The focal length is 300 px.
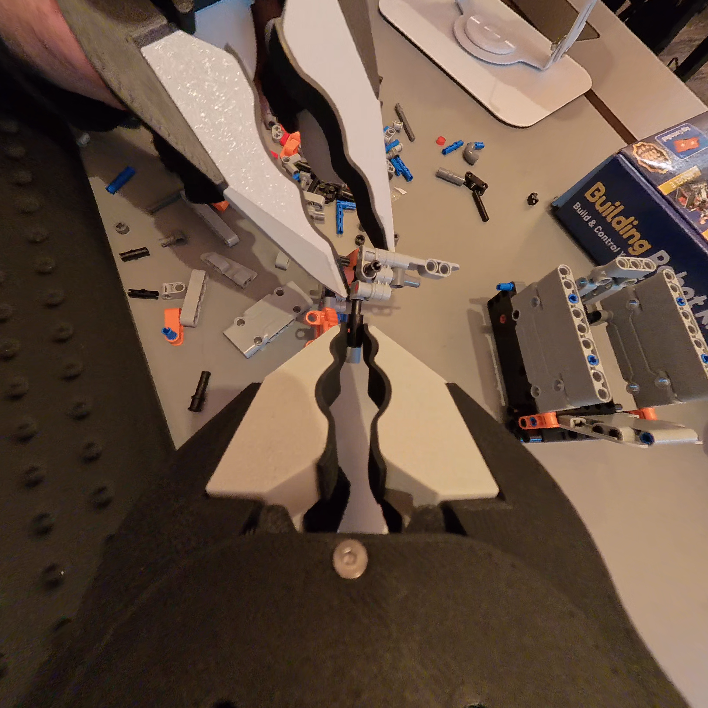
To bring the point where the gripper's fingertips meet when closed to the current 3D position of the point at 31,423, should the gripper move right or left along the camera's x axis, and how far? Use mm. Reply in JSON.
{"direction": "left", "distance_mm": 154}

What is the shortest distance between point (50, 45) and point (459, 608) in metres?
0.227

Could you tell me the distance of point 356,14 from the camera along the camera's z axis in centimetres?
10.8

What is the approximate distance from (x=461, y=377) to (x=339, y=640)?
0.183 metres

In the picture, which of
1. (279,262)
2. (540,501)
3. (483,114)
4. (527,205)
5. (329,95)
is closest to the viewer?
(540,501)

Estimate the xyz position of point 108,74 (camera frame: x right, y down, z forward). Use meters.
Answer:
(-0.073, -0.083, 0.088)

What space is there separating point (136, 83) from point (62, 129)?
18.8cm

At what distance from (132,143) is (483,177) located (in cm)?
28.9

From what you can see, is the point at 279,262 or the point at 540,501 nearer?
the point at 540,501

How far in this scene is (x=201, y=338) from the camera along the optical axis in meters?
0.186

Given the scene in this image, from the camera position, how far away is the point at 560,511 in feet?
0.199

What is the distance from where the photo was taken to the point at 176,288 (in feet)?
0.618

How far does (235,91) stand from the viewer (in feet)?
0.330

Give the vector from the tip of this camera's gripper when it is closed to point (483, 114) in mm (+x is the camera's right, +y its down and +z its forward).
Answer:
(131, -228, 148)

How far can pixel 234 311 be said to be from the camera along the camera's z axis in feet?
0.641

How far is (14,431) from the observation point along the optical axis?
0.456ft

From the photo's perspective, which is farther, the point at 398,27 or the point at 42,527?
the point at 398,27

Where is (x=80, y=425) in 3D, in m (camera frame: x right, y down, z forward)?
(-0.133, 0.035, 0.144)

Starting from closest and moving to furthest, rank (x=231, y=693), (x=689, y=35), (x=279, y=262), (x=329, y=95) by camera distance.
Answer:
(x=231, y=693) < (x=329, y=95) < (x=279, y=262) < (x=689, y=35)

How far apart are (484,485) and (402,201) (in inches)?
9.47

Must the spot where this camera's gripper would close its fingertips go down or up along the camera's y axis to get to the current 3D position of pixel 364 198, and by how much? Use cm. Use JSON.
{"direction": "up", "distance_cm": 5.4}

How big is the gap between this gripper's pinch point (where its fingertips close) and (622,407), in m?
0.212

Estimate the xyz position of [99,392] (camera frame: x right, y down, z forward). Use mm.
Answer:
(-130, 19, 151)

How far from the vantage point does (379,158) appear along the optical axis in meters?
0.126

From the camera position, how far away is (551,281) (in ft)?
0.516
